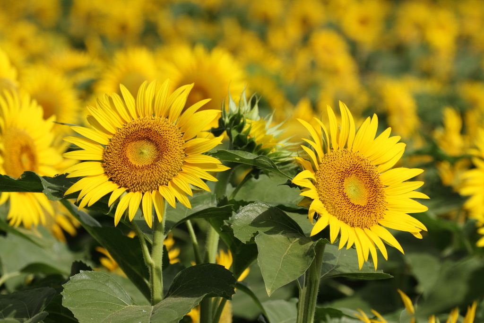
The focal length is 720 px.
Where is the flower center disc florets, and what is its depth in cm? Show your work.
Location: (144, 154)
Edge pixels: (107, 175), (182, 134)
Size in the image = sqrt((182 - 107)^2 + (175 - 134)^2) = 85 px
Real size: about 8.7 cm
Distance = focal length * real size / size in the image = 720 * 8.7 / 85 = 73.7 cm
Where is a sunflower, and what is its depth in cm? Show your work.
Location: (143, 150)
Edge pixels: (71, 177), (219, 113)
Size in the image = sqrt((219 - 71)^2 + (177 - 113)^2) = 161 px
Real size: about 16.4 cm
Distance = focal length * real size / size in the image = 720 * 16.4 / 161 = 73.3 cm
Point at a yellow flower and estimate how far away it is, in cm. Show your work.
Location: (358, 185)
Edge pixels: (328, 107), (401, 250)
Size in the image = sqrt((401 - 328)^2 + (250 - 107)^2) = 161 px
Real size: about 16.3 cm
Distance = focal length * real size / size in the image = 720 * 16.3 / 161 = 72.9 cm
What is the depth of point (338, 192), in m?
0.717
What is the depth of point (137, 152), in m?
0.732
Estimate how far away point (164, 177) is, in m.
0.720
